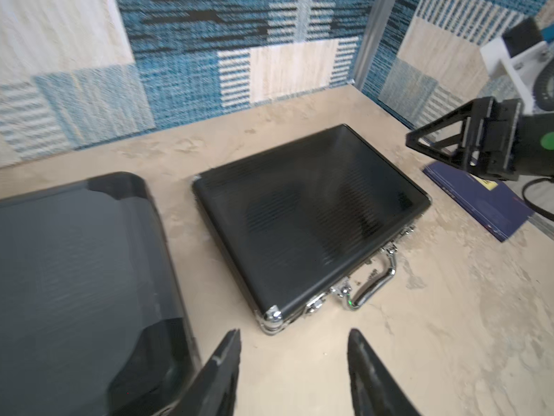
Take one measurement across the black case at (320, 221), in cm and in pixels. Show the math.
True size ≈ 23.8 cm
Edges: (293, 141), (347, 301)
Size in pixels = √((347 - 293)² + (301 - 141)²) = 169 px
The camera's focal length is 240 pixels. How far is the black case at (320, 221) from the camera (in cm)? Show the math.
Distance from the camera = focal length × true size / size in pixels = 240 × 23.8 / 169 = 33.8 cm
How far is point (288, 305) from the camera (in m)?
0.237
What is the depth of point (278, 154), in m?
0.363
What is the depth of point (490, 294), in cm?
35.3
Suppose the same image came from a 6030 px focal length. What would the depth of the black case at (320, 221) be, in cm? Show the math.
Distance from the camera = focal length × true size / size in pixels = 6030 × 23.8 / 169 = 849.2 cm
